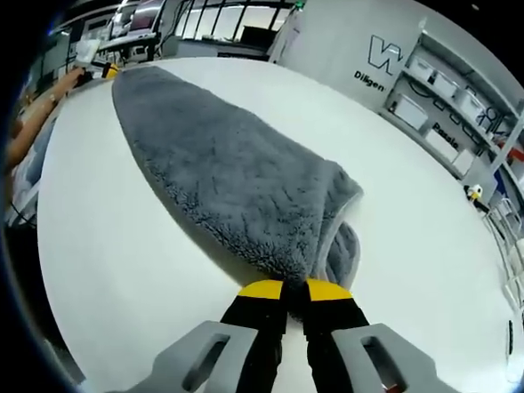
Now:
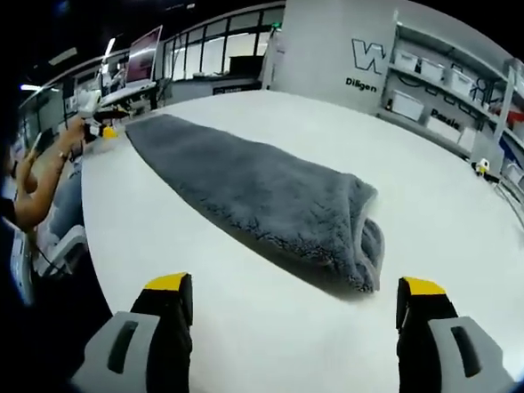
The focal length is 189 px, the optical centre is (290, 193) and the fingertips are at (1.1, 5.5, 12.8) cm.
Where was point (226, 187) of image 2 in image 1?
[180, 149]
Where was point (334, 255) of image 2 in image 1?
[285, 275]
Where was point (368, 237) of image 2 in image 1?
[340, 248]
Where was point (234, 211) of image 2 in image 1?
[176, 179]
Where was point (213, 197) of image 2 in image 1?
[160, 159]
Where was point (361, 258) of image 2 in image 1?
[322, 274]
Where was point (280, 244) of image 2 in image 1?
[220, 240]
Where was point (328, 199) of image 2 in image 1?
[300, 190]
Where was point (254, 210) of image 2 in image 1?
[202, 182]
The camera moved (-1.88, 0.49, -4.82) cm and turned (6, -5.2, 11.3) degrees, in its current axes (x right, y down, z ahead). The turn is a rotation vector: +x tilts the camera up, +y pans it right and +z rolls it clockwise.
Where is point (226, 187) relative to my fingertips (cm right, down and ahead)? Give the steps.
Match in image 1: (180, 149)
Lens distortion: too large to triangulate
Depth by eye ≈ 23.3 cm
Right of the camera ≈ -8.3 cm
Down from the camera ≈ -0.8 cm
From the fingertips = (right, down, depth) - fingertips = (-8.3, -0.8, 23.3) - (1.1, 5.5, 12.8) = (-9.4, -6.3, 10.5) cm
Between the fingers? no
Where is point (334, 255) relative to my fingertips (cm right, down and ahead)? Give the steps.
Match in image 1: (285, 275)
Lens distortion: small
With the camera's turn undone = (285, 275) rotated by (-6, 5.2, -11.3) degrees = (321, 298)
Disparity in y = 298 - 255 = 43 px
Pixels from centre = 298 - 193 = 105 px
Depth = (focal length × move down - pixels from centre × move ahead) / disparity = (189 × 0.49 - 105 × (-4.82)) / 43 = (92.61 - (-506.1)) / 43 = 598.71 / 43 = 13.9 cm
Right of the camera ≈ 3.4 cm
Down from the camera ≈ 4.9 cm
From the fingertips = (right, down, depth) - fingertips = (3.4, 4.9, 13.9) - (1.1, 5.5, 12.8) = (2.3, -0.6, 1.1) cm
Between the fingers? maybe
